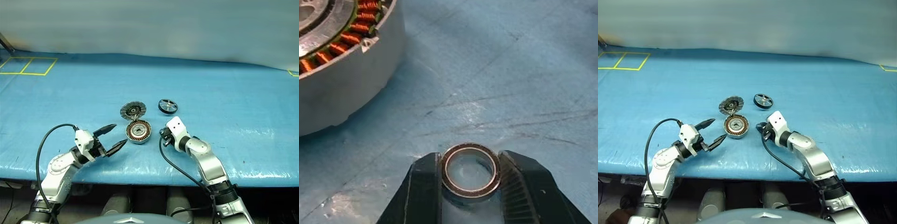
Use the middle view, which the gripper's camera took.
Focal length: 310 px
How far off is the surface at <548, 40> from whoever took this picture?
Approximately 148 mm.

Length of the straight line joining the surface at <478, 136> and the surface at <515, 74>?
Approximately 35 mm.

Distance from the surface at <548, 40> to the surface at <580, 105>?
Approximately 38 mm.

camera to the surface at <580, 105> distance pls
Approximately 127 mm.

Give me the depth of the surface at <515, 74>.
Approximately 135 mm.

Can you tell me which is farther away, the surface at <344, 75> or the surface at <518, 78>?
The surface at <518, 78>.

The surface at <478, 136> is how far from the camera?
Approximately 117 mm.

